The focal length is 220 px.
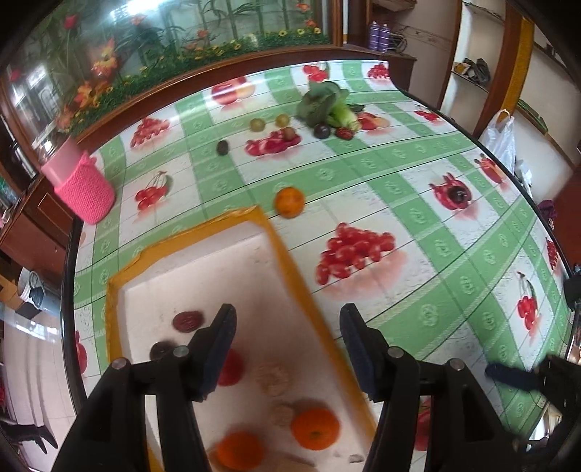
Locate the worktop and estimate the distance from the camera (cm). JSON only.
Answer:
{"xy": [417, 203], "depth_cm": 24.1}

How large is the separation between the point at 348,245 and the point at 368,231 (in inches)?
1.11

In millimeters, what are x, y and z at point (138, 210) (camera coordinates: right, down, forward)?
(-214, -57, 268)

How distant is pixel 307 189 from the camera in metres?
0.26

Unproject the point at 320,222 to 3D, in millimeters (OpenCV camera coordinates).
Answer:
(35, -29, 233)

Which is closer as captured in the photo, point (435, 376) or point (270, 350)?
point (435, 376)

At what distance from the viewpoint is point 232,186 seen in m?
0.27

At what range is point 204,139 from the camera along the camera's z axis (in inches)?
13.32

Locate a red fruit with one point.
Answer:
[229, 367]

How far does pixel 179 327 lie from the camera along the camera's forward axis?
174 mm

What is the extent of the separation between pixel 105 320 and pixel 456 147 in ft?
1.94

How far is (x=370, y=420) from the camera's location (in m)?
0.10

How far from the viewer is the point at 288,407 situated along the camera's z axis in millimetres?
139

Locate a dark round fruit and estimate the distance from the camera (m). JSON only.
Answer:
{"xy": [458, 195], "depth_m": 0.229}

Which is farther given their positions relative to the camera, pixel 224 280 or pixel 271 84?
pixel 271 84

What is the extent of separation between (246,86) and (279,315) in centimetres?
43.5

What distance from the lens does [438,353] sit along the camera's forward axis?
156 mm

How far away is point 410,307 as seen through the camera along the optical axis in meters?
0.18

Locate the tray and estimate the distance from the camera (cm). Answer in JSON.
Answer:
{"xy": [286, 261], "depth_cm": 17.2}

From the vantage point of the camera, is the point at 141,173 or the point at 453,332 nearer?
the point at 453,332

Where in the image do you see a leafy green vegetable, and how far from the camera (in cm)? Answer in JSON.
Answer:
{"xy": [322, 103], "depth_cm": 29.1}

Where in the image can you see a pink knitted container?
[85,189]

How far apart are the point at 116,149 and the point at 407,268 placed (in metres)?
0.55
